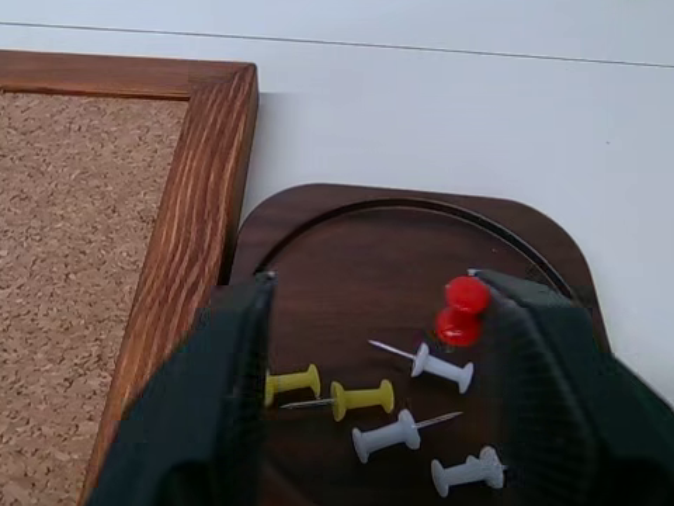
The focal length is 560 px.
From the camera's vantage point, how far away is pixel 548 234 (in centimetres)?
15.7

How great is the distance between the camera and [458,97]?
206 mm

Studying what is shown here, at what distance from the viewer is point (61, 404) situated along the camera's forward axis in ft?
0.38

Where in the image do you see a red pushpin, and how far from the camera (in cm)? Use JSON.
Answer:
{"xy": [462, 311], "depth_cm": 11.2}

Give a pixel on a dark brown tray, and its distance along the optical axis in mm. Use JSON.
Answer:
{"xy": [339, 256], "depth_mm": 148}

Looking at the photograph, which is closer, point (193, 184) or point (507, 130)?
point (193, 184)

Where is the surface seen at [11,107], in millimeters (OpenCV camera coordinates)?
(-101, -45, 165)

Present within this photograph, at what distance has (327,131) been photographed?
0.19 meters

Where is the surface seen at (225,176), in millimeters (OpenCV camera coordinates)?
(-31, -21, 152)

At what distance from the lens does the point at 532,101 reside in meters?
0.21

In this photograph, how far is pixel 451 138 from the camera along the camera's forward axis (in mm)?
193

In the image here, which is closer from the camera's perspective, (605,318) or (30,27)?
(605,318)

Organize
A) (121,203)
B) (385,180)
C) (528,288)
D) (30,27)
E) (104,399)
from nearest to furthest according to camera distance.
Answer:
(528,288)
(104,399)
(121,203)
(385,180)
(30,27)

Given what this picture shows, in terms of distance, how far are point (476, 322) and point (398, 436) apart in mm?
33

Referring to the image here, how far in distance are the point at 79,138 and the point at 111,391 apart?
0.08 m

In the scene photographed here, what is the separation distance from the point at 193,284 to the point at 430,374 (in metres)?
0.06

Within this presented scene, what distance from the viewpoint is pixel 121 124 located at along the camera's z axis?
0.16 meters

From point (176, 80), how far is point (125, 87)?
1.6cm

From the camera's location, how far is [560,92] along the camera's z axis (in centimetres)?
21.2
